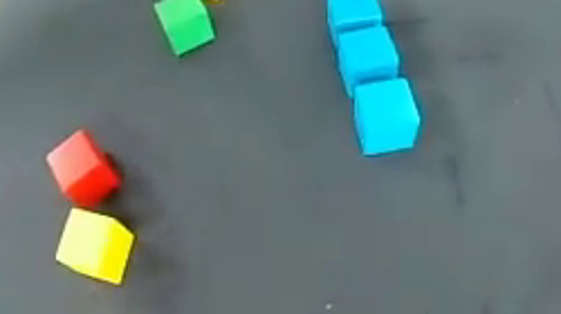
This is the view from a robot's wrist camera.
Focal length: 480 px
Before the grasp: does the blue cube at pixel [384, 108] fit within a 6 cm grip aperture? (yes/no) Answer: Yes.
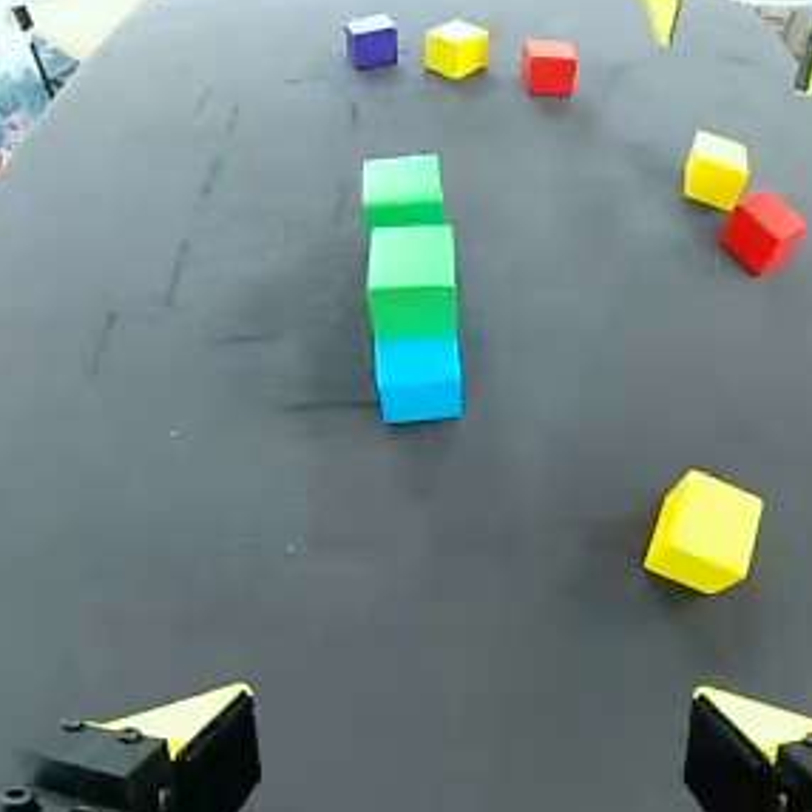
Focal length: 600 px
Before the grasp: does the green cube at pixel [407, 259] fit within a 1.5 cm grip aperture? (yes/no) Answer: No.
